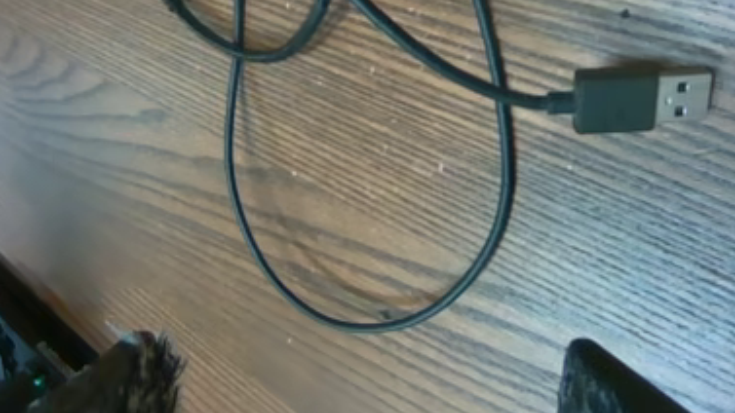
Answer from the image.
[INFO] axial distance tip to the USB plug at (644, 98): 6.6 cm
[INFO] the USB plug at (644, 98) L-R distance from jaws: Right 6.2 cm
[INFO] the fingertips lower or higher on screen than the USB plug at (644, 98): Lower
